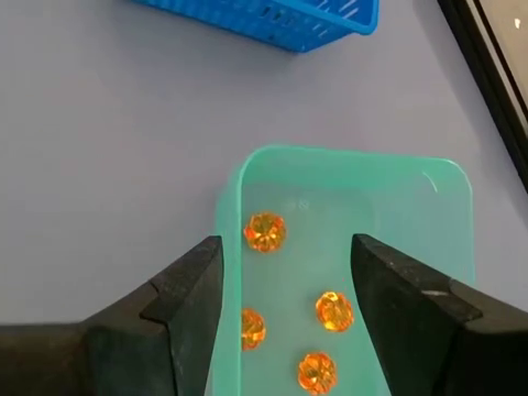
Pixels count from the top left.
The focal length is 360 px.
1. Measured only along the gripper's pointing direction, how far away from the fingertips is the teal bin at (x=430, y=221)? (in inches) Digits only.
3.3
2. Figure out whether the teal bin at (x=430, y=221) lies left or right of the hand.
right
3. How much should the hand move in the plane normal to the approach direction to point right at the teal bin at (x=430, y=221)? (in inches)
right by 3.5 and down by 1.0
